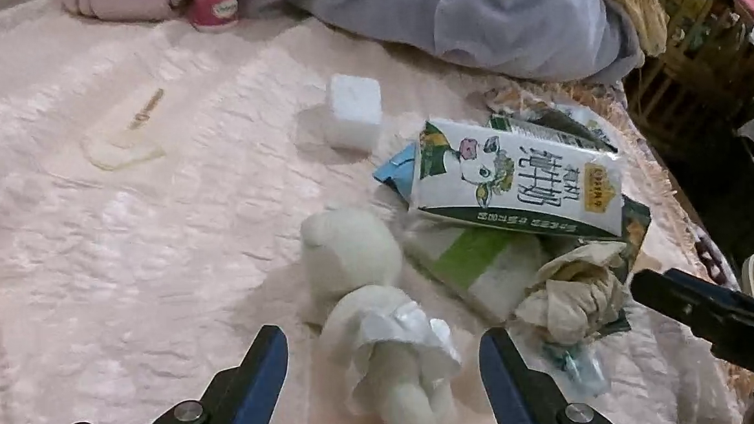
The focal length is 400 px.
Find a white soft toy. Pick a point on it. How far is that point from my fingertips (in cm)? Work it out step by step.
Where the fingertips would meet: at (381, 344), depth ≈ 13.1 cm
White soft toy: at (396, 355), depth ≈ 14.3 cm
Forward = object depth − fingertip depth = 14.3 − 13.1 = 1.2 cm
Right of the fingertips ≈ 0.6 cm
Down from the fingertips ≈ 0.8 cm
Total distance = √(forward² + right² + down²) = √(1.2² + 0.6² + 0.8²) = 1.6 cm
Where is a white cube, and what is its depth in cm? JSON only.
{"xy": [354, 99], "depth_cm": 27.3}
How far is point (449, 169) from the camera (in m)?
0.190
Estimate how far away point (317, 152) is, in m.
0.273
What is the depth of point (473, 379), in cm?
18.9
